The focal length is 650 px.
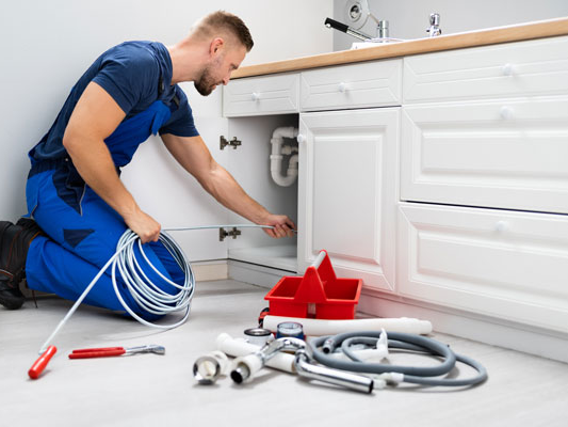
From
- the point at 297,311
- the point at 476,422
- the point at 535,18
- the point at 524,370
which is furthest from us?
the point at 535,18

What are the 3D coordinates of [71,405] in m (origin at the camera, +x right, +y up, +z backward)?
(-0.48, -0.43, -1.46)

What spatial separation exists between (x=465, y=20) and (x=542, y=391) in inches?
75.7

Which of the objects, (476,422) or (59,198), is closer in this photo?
(476,422)

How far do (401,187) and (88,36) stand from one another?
4.81 ft

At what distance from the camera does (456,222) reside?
80.8 inches

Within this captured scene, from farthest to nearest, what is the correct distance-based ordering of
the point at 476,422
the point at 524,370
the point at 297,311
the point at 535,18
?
the point at 535,18 > the point at 297,311 > the point at 524,370 > the point at 476,422

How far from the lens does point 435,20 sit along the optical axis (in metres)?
2.63

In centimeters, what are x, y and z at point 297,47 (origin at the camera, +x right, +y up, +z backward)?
(7, 89, -350)

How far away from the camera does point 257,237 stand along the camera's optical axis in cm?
318

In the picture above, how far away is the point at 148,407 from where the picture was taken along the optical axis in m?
1.46

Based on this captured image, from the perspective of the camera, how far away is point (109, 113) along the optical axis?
210 cm

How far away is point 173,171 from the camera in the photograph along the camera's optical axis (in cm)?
289

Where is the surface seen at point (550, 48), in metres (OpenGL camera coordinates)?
(0.73, 0.45, -1.82)

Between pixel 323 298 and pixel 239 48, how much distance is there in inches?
38.9

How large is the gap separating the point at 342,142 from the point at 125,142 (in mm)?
820

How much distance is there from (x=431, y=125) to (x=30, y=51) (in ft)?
5.22

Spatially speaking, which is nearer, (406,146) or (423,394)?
(423,394)

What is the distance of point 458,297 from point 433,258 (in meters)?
0.15

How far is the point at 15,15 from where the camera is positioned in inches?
99.2

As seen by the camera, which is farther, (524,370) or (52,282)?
(52,282)

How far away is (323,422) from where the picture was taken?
1403 millimetres

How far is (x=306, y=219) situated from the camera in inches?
102
